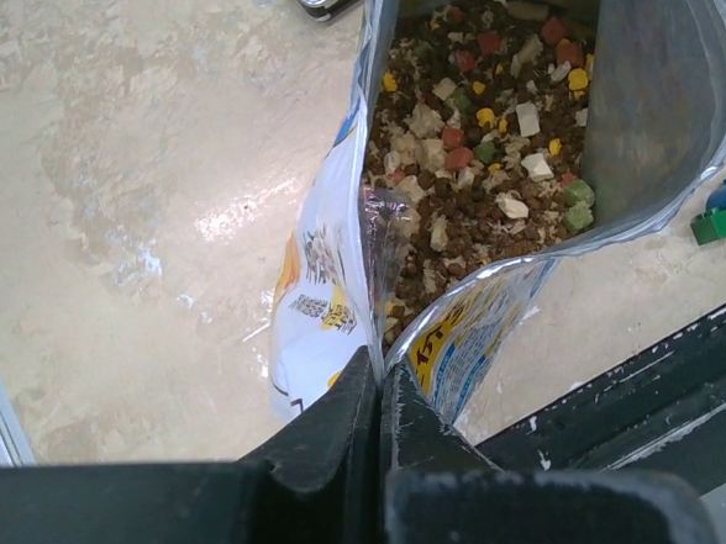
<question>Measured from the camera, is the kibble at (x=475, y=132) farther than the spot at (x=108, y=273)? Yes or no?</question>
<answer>no</answer>
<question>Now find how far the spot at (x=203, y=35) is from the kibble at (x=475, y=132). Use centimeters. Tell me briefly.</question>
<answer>About 26.0cm apart.</answer>
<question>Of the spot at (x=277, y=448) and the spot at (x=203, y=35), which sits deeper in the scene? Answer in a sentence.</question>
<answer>My answer is the spot at (x=203, y=35).</answer>
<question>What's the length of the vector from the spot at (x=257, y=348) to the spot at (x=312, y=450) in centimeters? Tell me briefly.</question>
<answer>Looks like 36.4cm.</answer>
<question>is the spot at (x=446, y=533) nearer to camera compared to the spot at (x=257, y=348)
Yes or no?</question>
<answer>yes</answer>
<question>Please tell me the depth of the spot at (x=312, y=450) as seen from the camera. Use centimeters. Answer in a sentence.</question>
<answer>The camera is 8.1cm from the spot at (x=312, y=450).</answer>
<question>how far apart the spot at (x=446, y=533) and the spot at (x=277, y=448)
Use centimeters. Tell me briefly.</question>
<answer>~5.6cm</answer>
